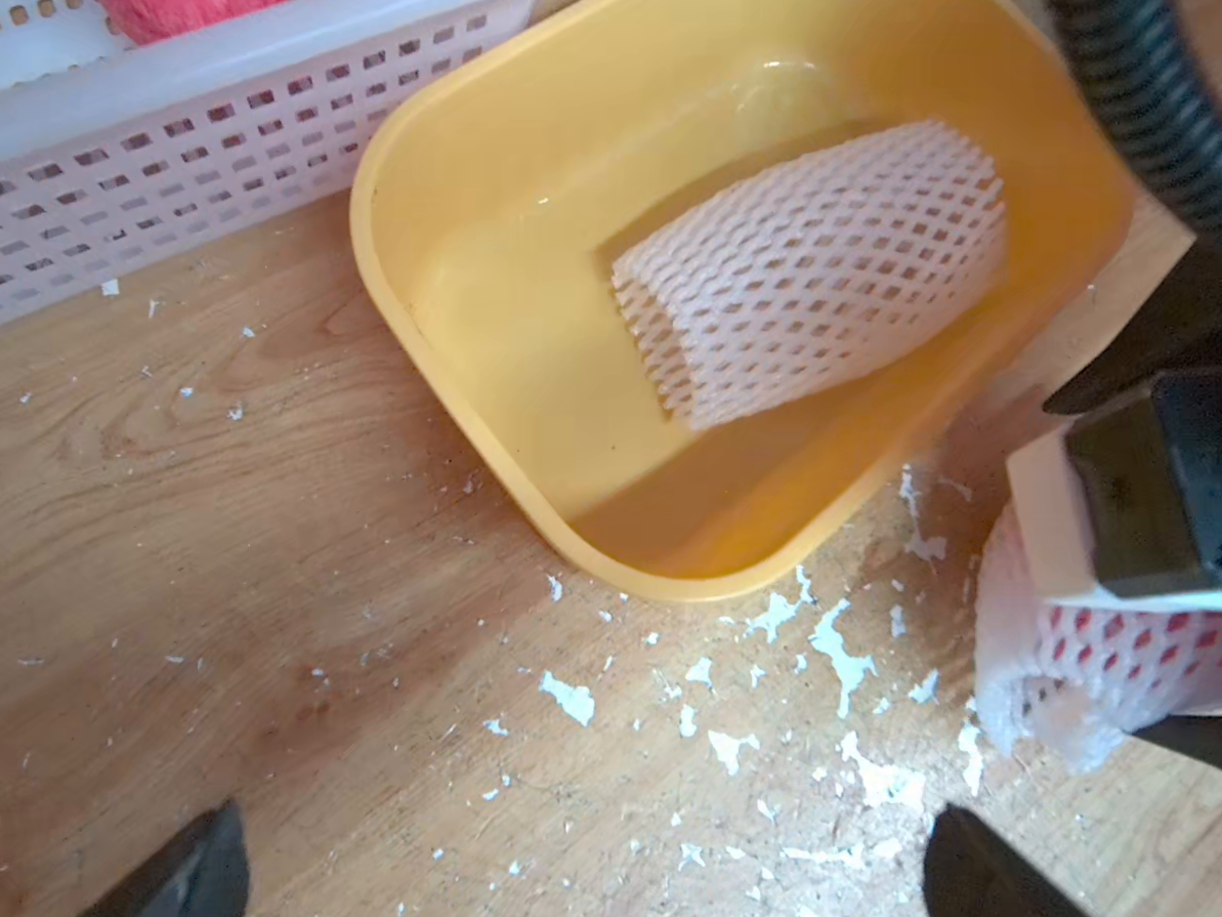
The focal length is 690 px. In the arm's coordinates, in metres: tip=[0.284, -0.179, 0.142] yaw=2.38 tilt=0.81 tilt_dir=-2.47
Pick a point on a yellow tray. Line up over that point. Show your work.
Yellow tray: at (816, 27)
Going straight down, the gripper lands at: (527, 768)
Offset right in the picture ~ 0.111 m
Offset up in the picture ~ 0.266 m
Picture right, in the arm's axes = (cos(yaw), sin(yaw)) = (cos(2.38), sin(2.38)) = (-0.724, 0.690)
Picture up, in the arm's axes = (-sin(yaw), cos(yaw)) = (-0.690, -0.724)
Move = offset right * picture right + offset up * picture up = 0.111 * (-0.724, 0.690) + 0.266 * (-0.690, -0.724) = (-0.264, -0.116) m
Target = tip + move = (0.284, -0.179) + (-0.264, -0.116) = (0.020, -0.295) m
Distance to move = sqrt((-0.264)**2 + (-0.116)**2) = 0.288 m
Lined up to begin with (within 0.02 m)? 0.288 >= 0.02, so no
